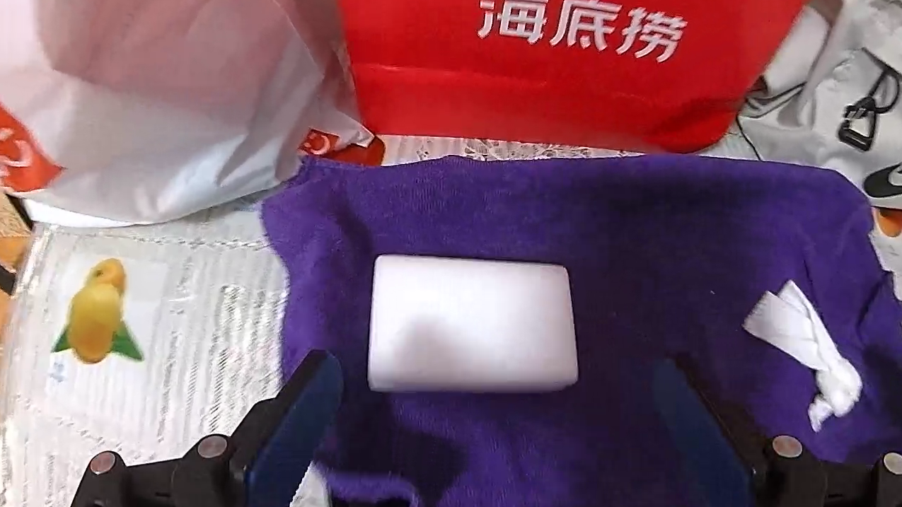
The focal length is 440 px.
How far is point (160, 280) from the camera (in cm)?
18.4
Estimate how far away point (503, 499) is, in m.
0.16
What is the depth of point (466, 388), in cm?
15.9
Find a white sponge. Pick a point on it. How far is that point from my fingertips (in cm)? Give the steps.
Where the fingertips would meet: at (498, 351), depth: about 13.1 cm
White sponge: at (472, 327), depth: about 16.2 cm
Ahead = object depth - fingertip depth = 16.2 - 13.1 = 3.1 cm
Right of the fingertips: about -1.0 cm
Down from the fingertips: about -0.1 cm
Straight-line distance = sqrt(ahead^2 + right^2 + down^2) = sqrt(3.1^2 + (-1.0)^2 + (-0.1)^2) = 3.3 cm
